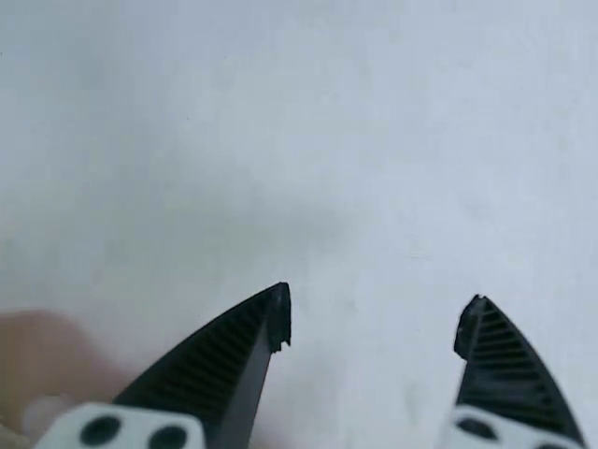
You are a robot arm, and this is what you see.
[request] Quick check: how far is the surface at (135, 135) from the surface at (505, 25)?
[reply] about 185 millimeters
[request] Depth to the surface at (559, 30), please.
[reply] about 200 millimeters
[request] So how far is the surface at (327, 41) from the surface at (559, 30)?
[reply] about 110 millimeters
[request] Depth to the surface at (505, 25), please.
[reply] about 201 millimeters
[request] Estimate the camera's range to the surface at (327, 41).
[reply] about 205 millimeters
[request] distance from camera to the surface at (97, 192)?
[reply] about 204 millimeters
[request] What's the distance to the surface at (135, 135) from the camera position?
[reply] about 205 millimeters
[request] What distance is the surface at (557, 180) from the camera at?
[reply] about 192 millimeters
